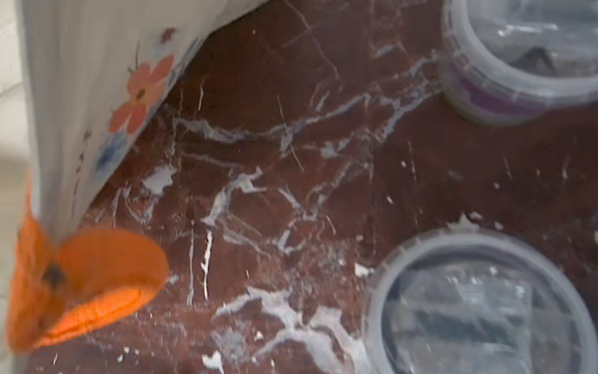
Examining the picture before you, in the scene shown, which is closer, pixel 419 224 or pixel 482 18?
pixel 482 18

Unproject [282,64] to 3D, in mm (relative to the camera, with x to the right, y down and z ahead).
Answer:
(-12, -66, 277)

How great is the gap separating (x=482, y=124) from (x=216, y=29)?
14.8cm

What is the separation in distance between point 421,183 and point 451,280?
0.074m

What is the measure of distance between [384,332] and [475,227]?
0.291ft

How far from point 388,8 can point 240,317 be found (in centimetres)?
17.8

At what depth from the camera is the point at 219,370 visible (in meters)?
0.252

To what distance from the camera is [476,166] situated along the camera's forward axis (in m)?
0.265

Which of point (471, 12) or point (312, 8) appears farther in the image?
point (312, 8)

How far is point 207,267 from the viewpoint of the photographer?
0.260 m

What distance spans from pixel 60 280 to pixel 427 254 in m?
0.140

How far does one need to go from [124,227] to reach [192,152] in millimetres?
59

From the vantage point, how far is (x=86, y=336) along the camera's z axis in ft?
0.840

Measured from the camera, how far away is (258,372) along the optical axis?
0.252 metres

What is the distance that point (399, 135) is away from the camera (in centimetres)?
26.9

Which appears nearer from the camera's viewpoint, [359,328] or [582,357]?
[582,357]

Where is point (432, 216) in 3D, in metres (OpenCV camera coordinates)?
(0.061, 0.013, 0.262)

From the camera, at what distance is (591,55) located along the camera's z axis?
20.9 centimetres

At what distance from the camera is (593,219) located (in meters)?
0.260

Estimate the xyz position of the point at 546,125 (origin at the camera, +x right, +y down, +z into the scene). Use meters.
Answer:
(0.111, -0.028, 0.267)

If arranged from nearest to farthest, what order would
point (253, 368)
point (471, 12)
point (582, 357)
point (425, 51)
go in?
point (582, 357) < point (471, 12) < point (253, 368) < point (425, 51)

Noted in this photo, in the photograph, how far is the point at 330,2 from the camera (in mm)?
282

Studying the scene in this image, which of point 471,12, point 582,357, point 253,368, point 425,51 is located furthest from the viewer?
point 425,51
